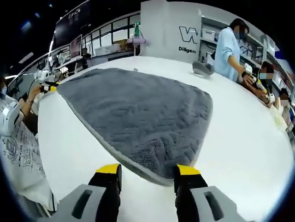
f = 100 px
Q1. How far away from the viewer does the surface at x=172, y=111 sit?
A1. 0.21 m

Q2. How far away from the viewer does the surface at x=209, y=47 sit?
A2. 1.54 m

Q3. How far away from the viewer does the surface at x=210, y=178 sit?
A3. 0.10 m

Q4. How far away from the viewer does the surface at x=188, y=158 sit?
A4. 0.13 m

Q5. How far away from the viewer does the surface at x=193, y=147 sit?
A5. 0.14 m

